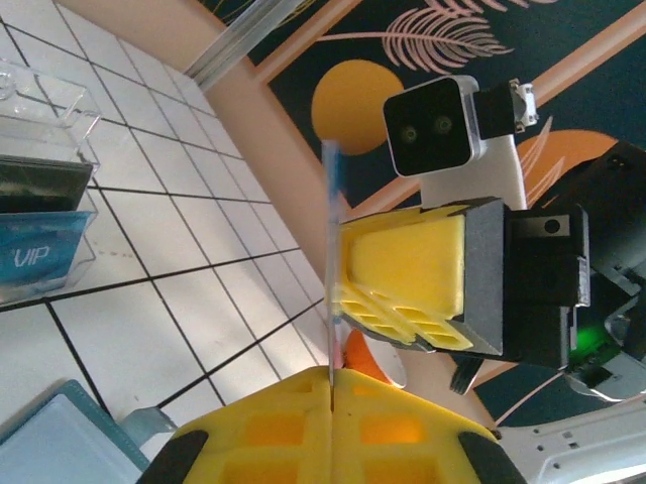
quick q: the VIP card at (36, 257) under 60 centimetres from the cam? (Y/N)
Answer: Y
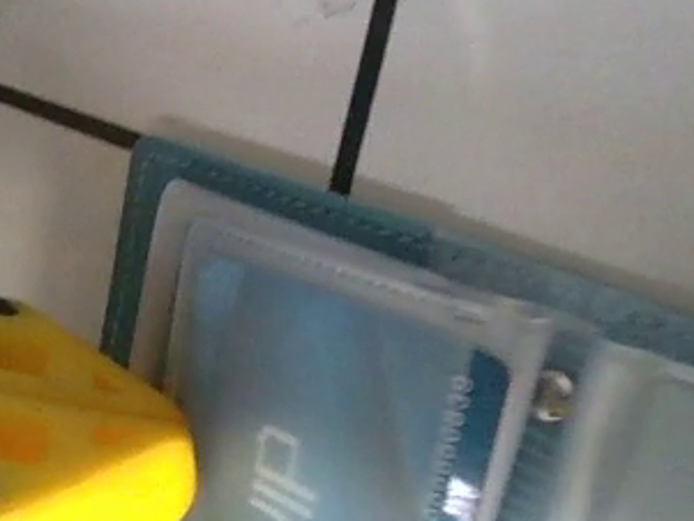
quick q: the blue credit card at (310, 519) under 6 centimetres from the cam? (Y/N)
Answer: N
